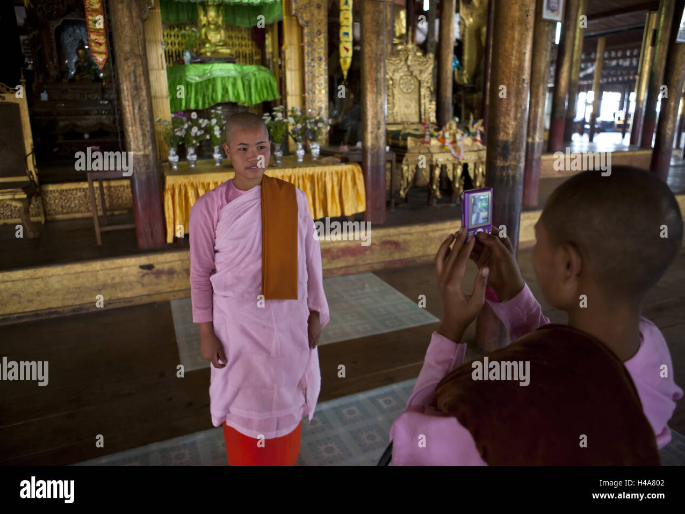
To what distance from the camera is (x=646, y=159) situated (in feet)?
33.2

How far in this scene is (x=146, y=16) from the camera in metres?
6.03

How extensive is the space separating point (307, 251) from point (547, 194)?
6357 millimetres

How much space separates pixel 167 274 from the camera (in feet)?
14.4

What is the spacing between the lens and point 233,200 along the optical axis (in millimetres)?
1751

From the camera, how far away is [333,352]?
10.9ft

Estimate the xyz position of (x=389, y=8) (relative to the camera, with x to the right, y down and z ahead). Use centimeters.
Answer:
(79, -422, 800)

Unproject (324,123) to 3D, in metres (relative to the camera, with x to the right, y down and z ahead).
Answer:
(-0.24, -1.79, 6.30)

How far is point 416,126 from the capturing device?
7091 mm

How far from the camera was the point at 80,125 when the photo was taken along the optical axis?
7911 millimetres

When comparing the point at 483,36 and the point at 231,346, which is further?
the point at 483,36

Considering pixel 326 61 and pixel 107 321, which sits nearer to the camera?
pixel 107 321

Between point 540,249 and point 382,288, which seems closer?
point 540,249

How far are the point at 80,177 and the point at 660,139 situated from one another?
8385 millimetres

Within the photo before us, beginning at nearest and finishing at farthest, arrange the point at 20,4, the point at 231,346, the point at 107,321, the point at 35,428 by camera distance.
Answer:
the point at 231,346 < the point at 35,428 < the point at 107,321 < the point at 20,4

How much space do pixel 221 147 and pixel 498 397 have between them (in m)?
5.31

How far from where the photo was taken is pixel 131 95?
4.12m

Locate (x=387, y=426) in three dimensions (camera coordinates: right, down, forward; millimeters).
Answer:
(238, 891, 2483)

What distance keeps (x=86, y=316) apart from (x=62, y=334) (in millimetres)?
370

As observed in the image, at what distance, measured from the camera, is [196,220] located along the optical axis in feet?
5.73

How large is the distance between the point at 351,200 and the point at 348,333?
207 centimetres

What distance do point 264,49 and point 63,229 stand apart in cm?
505

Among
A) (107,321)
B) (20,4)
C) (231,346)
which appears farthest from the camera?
(20,4)
